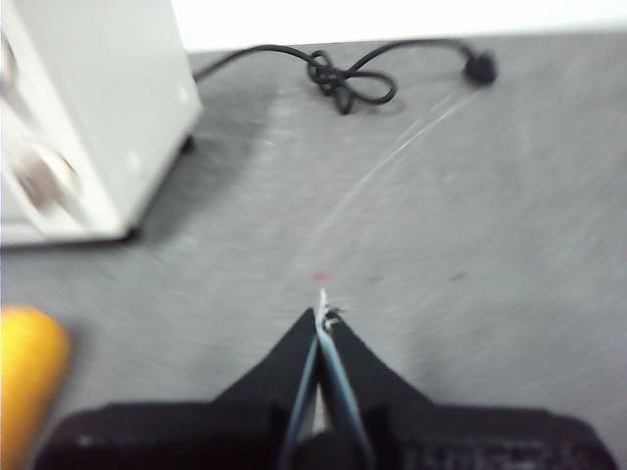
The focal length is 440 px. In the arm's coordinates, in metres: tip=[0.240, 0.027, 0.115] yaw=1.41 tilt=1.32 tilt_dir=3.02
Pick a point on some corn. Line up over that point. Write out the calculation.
Corn: at (28, 376)
Spot straight below the gripper: below the picture
Gap right in the picture: about -0.165 m
Gap up in the picture: about 0.050 m
Picture right, in the arm's axes = (cos(yaw), sin(yaw)) = (cos(1.41), sin(1.41)) = (0.160, 0.987)
Picture up, in the arm's axes = (-sin(yaw), cos(yaw)) = (-0.987, 0.160)
Move = gap right * picture right + gap up * picture up = -0.165 * (0.160, 0.987) + 0.050 * (-0.987, 0.160) = (-0.076, -0.155) m
Target = tip + move = (0.240, 0.027) + (-0.076, -0.155) = (0.164, -0.128) m
Length of the move = sqrt((-0.076)^2 + (-0.155)^2) = 0.173 m
Lined up to begin with (within 0.02 m)? 0.173 >= 0.02, so no
